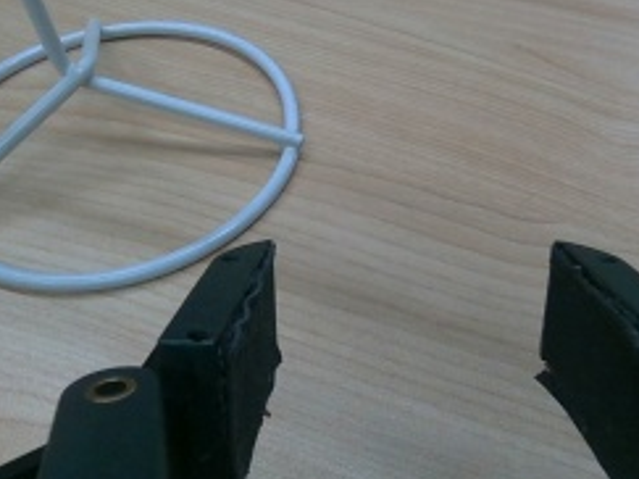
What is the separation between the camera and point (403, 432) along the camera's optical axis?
145mm

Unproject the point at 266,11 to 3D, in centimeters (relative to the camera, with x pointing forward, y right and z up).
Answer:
(26.6, -2.4, 10.5)

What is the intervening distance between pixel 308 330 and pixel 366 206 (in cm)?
5.0

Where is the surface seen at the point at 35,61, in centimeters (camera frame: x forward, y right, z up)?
(24.6, -11.7, 7.4)

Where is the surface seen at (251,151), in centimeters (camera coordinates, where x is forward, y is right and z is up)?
(21.0, -2.4, 3.2)

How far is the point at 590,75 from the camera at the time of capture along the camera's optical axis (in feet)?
0.759

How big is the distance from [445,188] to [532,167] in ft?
0.111

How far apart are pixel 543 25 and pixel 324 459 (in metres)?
0.214

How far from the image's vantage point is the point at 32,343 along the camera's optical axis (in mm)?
167

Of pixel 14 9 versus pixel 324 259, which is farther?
pixel 14 9

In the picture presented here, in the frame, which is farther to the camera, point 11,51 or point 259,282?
point 11,51

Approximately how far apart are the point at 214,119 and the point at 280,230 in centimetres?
5.1

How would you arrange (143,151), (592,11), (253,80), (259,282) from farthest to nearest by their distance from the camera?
(592,11) → (253,80) → (143,151) → (259,282)

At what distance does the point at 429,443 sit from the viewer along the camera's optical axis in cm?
14.3

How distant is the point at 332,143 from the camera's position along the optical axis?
211 mm

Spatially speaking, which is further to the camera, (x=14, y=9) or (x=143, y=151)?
(x=14, y=9)

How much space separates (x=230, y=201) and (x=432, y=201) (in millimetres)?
68

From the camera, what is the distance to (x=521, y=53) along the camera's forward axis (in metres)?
0.241

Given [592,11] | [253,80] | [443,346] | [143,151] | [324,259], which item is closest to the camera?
[443,346]

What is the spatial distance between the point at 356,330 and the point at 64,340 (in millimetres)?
83

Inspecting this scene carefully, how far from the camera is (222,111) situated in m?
0.209

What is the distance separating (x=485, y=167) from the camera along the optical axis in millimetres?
201

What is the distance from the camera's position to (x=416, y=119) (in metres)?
0.218
